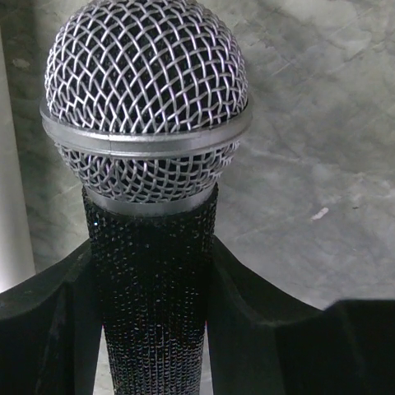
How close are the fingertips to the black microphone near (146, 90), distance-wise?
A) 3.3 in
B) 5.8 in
A
